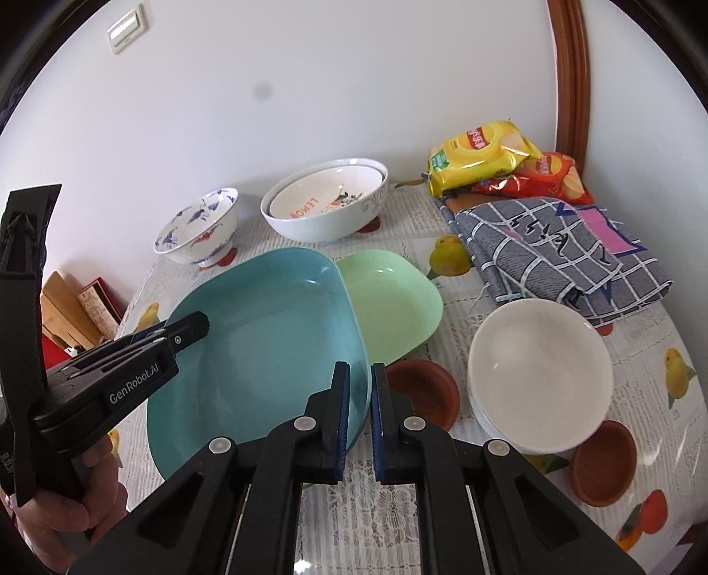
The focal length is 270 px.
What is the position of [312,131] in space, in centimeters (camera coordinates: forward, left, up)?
(41.3, 8.5, 30.3)

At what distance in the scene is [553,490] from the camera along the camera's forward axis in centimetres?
4.4

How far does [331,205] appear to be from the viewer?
0.433m

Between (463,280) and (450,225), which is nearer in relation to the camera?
(463,280)

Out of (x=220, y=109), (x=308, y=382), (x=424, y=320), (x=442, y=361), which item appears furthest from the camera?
(x=220, y=109)

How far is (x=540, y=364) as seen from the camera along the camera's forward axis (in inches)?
7.82

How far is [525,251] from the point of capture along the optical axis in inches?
8.70

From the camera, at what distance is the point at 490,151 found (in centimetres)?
31.8

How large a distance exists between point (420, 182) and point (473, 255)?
0.771 feet

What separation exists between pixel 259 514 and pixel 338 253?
33.6cm

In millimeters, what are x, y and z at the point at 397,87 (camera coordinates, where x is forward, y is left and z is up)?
(361, -65, 371)

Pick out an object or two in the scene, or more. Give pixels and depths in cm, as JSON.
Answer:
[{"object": "green plate", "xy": [394, 301], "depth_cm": 29.1}, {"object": "blue plate", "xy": [270, 336], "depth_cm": 17.3}]

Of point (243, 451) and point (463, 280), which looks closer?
point (243, 451)

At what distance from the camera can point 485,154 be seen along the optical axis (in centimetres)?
32.4

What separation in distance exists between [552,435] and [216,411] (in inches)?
10.06

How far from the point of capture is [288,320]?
179 millimetres

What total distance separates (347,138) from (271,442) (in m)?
0.492

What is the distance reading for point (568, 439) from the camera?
0.403 feet
